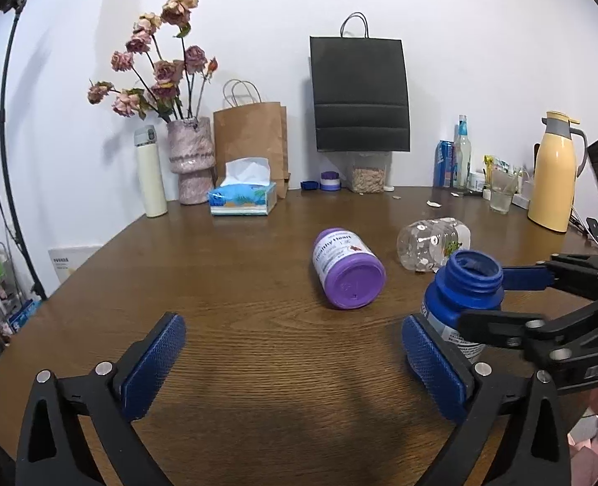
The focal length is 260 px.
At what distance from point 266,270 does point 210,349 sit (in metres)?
0.149

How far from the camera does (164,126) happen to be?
2.128 ft

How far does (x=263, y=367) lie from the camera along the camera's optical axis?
19.6 centimetres

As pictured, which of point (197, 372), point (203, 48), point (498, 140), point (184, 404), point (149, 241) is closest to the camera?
point (184, 404)

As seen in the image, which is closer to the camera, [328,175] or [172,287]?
[172,287]

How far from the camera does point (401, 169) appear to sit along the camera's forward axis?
779 millimetres

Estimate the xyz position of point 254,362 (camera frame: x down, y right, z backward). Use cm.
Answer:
(10.3, -3.8, -20.1)

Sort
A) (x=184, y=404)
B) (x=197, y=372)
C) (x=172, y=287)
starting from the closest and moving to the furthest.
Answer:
(x=184, y=404) → (x=197, y=372) → (x=172, y=287)

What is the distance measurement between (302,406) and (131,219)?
0.900 metres

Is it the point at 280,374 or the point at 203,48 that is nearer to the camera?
the point at 280,374

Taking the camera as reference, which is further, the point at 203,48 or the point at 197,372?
the point at 203,48

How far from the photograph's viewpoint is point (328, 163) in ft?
2.491

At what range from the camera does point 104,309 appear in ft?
0.823

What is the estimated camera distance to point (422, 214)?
1.747ft

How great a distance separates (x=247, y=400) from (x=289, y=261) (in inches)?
8.67

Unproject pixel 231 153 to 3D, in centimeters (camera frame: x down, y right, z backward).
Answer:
(-25.0, -18.7, -66.7)

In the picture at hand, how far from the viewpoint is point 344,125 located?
23.60 inches

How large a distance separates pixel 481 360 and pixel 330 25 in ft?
2.841

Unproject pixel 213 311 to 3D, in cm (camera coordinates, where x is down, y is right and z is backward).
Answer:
(7.5, -9.3, -26.3)

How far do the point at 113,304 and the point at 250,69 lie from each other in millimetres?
697

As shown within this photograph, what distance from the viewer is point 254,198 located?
21.00 inches

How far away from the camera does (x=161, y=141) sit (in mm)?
664

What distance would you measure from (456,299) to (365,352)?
10.1cm
